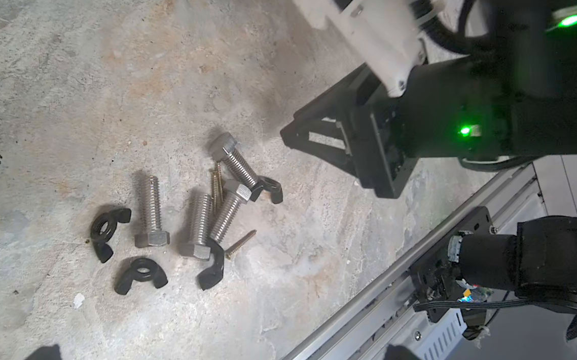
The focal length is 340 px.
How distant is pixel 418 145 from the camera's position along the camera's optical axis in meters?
0.25

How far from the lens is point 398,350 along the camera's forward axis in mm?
96

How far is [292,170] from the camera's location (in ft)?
1.17

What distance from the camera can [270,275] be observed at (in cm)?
32.5

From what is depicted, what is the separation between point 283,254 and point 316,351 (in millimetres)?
98

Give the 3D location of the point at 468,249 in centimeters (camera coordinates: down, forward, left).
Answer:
(8.3, 49.5, -22.2)

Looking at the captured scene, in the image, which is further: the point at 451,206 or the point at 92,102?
the point at 451,206

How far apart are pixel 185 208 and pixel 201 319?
0.281 feet

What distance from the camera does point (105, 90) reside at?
238 mm

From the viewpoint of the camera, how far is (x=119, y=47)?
24.8cm

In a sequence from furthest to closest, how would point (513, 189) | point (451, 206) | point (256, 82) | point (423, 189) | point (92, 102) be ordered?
point (513, 189)
point (451, 206)
point (423, 189)
point (256, 82)
point (92, 102)

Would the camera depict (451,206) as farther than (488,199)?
No

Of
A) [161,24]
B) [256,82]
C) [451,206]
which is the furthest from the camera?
[451,206]

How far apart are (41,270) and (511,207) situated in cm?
69.5

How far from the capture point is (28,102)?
20.3 cm

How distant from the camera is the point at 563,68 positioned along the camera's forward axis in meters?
0.17

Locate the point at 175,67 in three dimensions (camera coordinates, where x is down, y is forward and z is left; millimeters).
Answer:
(-91, 279, 100)

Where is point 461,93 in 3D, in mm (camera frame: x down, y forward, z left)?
(-48, 222, -97)

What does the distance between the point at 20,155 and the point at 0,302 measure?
8.9 centimetres

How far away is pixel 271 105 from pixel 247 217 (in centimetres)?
11.0

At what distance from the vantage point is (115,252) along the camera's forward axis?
0.23 m

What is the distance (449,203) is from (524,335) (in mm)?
248

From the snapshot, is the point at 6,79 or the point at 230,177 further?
the point at 230,177
